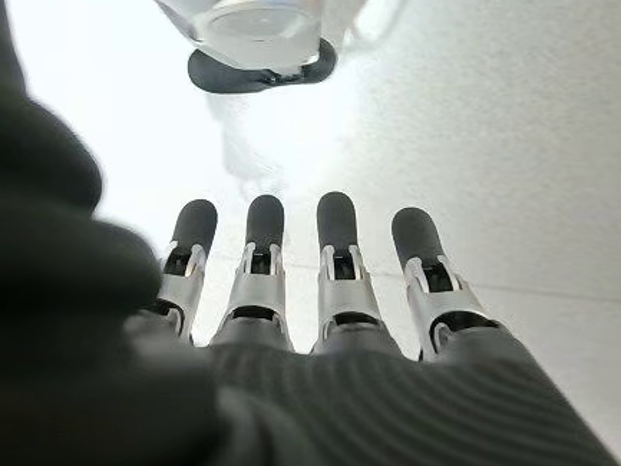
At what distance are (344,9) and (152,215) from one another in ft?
1.076

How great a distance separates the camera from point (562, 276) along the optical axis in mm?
566

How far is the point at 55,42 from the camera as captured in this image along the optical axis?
437 mm

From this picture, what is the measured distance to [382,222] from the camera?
21.01 inches

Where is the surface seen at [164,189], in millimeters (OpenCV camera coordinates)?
(-181, -54, 509)

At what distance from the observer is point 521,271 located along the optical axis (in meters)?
0.562

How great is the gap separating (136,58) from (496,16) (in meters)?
0.388

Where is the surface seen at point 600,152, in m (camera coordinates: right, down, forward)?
(0.321, -0.091, 0.513)

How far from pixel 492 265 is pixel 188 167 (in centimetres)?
39.3

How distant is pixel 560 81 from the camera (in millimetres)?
484

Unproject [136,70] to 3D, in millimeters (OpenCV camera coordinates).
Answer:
(-196, -185, 456)

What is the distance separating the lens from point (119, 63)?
0.452 metres

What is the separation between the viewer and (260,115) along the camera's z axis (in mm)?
482

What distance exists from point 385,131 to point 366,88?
2.09 inches

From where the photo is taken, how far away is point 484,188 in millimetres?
523

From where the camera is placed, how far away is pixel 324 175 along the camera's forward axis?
51.1 cm

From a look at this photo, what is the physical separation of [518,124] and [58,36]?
52.1 centimetres

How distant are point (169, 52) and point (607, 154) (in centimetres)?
50.1
